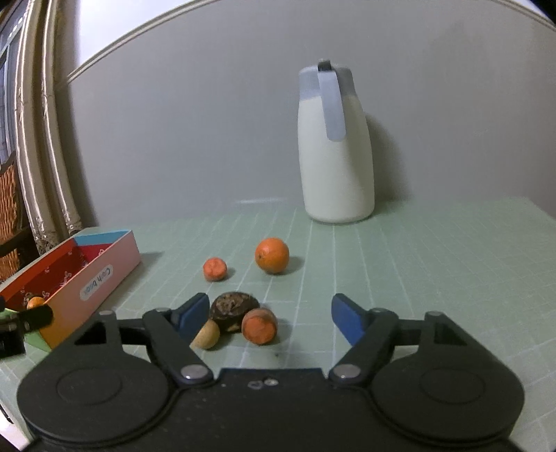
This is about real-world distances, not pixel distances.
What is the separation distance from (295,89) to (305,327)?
45.7 cm

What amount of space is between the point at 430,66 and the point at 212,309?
0.588 m

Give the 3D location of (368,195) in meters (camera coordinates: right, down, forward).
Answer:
(0.164, -0.070, 0.414)

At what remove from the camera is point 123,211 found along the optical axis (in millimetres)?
698

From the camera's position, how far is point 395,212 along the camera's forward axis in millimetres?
443

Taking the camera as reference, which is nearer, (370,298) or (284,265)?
(370,298)

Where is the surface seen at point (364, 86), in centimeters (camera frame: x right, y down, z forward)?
(18.6, -30.2, 43.3)

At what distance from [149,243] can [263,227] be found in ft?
0.773

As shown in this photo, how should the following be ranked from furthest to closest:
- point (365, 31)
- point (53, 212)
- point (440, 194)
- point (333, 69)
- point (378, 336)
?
1. point (53, 212)
2. point (440, 194)
3. point (365, 31)
4. point (333, 69)
5. point (378, 336)

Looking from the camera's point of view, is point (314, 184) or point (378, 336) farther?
point (314, 184)

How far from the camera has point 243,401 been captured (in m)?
0.048

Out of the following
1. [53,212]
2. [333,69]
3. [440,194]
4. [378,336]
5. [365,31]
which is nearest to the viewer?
[378,336]

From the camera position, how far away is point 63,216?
2.212 feet

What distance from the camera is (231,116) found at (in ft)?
1.712

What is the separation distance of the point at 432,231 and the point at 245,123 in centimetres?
42.4

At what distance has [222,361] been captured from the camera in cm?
19.5

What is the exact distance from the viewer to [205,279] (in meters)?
0.325

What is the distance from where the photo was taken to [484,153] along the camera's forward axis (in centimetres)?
40.8

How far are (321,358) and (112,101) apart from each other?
79.2 centimetres

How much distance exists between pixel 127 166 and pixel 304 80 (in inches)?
21.21

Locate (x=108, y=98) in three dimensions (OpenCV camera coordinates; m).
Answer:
(-0.475, -0.402, 0.564)

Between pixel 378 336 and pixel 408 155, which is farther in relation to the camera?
pixel 408 155

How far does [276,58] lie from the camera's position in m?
0.450
